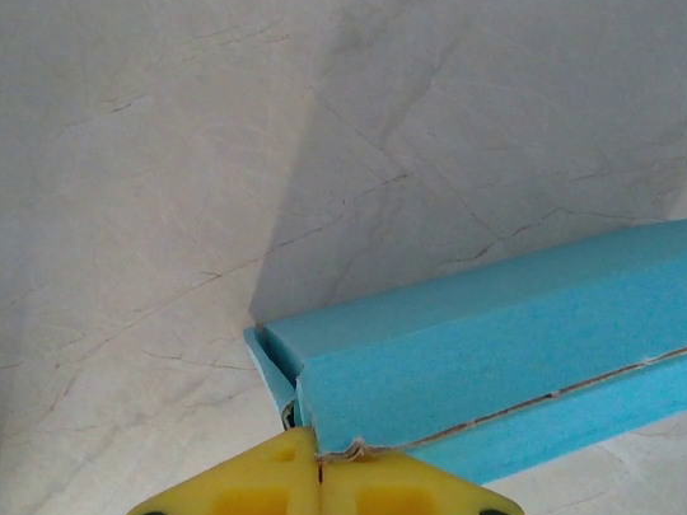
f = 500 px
How far is it from the spot at pixel (459, 379) over to the spot at pixel (345, 55) in cm? Use a full sentence. -> Between the spot at pixel (459, 379) and the spot at pixel (345, 55), the distance is 17.4cm.
How far is it from the spot at pixel (487, 109) over to the spot at pixel (168, 20) in cm? Use a full sentence. -> Between the spot at pixel (487, 109) and the spot at pixel (168, 20), the distance is 14.9cm.
How far is it from the spot at pixel (604, 444) over to the spot at pixel (644, 10) in cm? Use a full sentence. -> Between the spot at pixel (604, 444) and the spot at pixel (644, 10), the distance is 22.5cm.
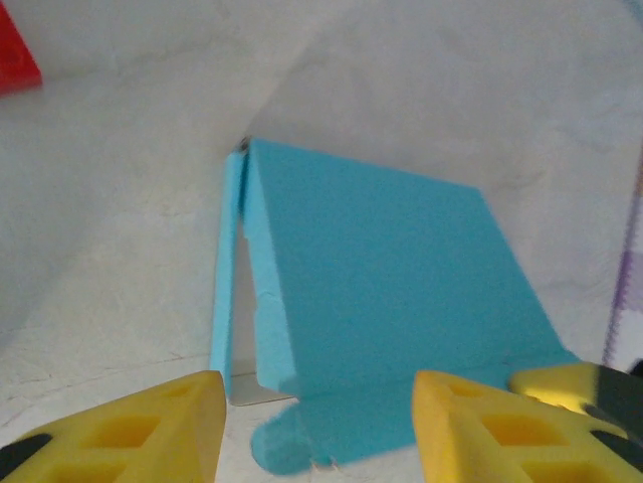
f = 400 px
How far is it from the spot at pixel (376, 389) over to the spot at pixel (51, 273) in cm? Use a full sentence. -> Between the spot at pixel (376, 389) and the spot at pixel (51, 273), the distance is 15.8cm.
How far is it from the spot at pixel (122, 201) over to the spot at pixel (339, 411) in cm? Use a full sentence. -> Between the spot at pixel (122, 201) and the spot at pixel (339, 411), the distance is 14.5cm.
How far is it from the spot at pixel (278, 20) over to the spot at pixel (102, 434) in cm? Use a full sentence. -> Between the spot at pixel (278, 20) and the spot at pixel (102, 434), the distance is 23.7cm.
